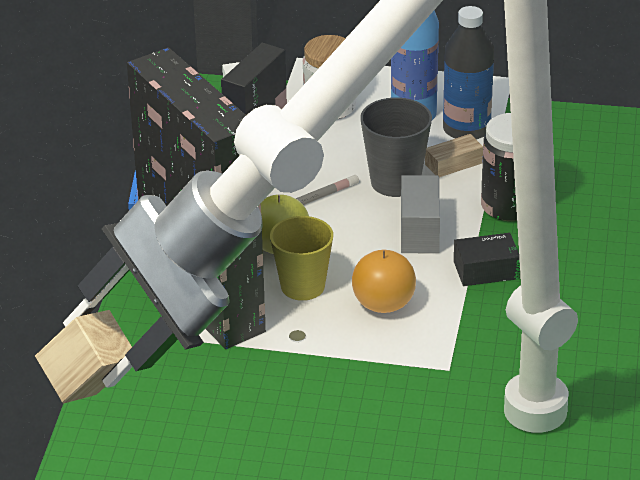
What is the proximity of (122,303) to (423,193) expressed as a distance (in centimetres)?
38.3

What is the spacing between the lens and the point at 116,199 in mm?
3970

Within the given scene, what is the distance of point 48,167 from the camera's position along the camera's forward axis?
4052mm

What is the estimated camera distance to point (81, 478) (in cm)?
227.1

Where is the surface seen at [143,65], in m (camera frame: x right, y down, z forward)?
(-0.195, -0.193, 2.369)

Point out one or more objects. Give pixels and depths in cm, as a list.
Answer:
- cup (302, 255): 244.3 cm
- bottle (468, 77): 268.8 cm

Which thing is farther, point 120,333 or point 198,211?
point 120,333

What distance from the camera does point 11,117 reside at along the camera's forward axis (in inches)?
164.76

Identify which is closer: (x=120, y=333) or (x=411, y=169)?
(x=120, y=333)

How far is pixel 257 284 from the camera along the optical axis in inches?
94.65

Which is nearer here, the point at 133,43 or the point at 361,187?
the point at 361,187

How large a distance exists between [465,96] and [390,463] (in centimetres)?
60.6

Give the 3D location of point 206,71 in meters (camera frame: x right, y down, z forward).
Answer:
(-0.226, -0.335, 4.256)

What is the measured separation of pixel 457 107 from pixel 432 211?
0.230 metres

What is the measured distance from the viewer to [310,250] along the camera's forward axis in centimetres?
251.8

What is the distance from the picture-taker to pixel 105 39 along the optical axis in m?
4.402

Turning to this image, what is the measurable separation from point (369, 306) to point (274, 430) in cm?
21.2

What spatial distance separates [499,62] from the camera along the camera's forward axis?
14.155 ft
